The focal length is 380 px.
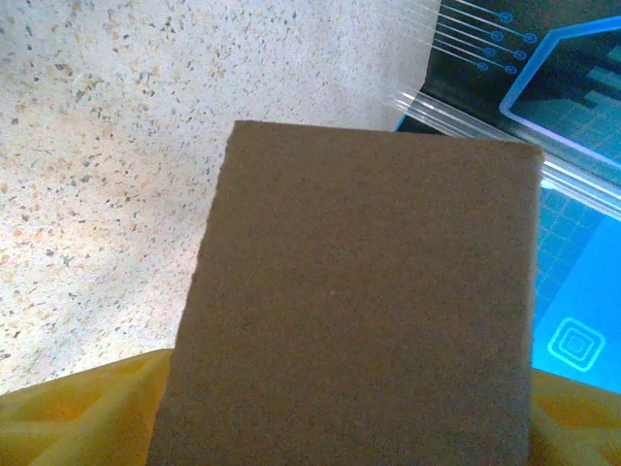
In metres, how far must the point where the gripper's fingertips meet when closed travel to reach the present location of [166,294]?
0.204

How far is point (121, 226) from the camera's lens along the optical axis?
18.8 cm

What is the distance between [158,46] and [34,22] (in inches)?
1.88

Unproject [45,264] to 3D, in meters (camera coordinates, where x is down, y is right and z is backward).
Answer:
(0.014, -0.113, -0.159)

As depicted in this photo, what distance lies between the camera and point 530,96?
580mm

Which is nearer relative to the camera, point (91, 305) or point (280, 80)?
point (91, 305)

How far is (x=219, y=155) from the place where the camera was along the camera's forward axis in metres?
0.233

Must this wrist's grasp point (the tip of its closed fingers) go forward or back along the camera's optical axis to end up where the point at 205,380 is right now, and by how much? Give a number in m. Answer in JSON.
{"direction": "back", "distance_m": 0.035}

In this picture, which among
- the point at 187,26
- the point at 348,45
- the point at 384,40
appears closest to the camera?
the point at 187,26

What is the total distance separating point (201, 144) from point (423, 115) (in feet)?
2.118

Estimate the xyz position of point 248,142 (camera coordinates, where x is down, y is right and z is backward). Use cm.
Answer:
(-1.6, -1.1, -6.6)

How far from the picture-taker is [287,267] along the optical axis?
6.0cm

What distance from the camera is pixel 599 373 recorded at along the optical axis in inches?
25.82

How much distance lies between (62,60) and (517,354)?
0.149 metres

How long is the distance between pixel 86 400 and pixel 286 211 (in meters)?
0.053

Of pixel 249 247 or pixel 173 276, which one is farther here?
pixel 173 276

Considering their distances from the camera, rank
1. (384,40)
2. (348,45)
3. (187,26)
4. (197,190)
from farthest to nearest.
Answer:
1. (384,40)
2. (348,45)
3. (197,190)
4. (187,26)

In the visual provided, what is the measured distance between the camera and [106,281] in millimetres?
201

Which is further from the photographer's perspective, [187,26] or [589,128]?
[589,128]

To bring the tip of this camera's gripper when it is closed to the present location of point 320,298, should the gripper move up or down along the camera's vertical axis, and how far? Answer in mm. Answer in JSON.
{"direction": "up", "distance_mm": 24}

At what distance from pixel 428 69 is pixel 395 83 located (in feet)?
0.605

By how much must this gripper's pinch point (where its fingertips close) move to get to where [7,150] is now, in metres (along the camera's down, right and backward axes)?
(-0.061, -0.100, -0.028)

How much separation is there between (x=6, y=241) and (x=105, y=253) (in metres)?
0.052

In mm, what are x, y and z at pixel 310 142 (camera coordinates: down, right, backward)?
(-15, 0, -64)

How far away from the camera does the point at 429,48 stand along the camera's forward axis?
0.590m

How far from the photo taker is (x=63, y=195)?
14.9 centimetres

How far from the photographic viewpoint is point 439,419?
0.176 ft
